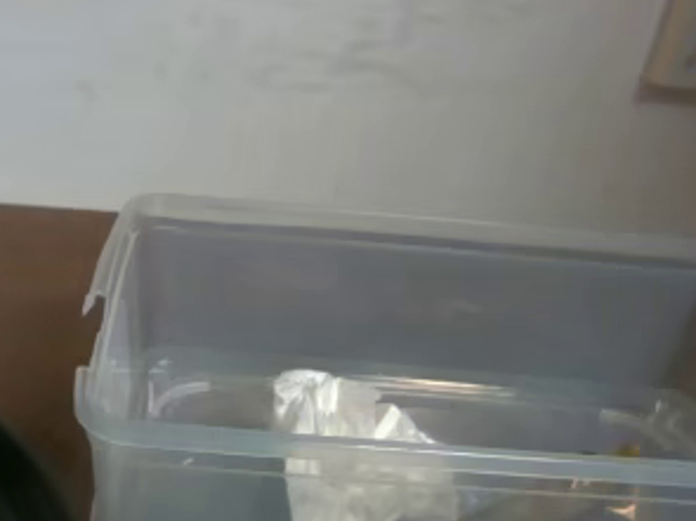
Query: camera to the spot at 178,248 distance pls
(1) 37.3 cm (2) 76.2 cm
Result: 1
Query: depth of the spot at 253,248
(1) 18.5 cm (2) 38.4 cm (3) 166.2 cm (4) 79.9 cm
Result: 2
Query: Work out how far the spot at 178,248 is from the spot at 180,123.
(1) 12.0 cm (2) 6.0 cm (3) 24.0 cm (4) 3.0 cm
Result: 3
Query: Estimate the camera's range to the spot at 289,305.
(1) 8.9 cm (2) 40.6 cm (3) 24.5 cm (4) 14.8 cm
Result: 2
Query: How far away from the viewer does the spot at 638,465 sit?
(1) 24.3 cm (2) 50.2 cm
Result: 1
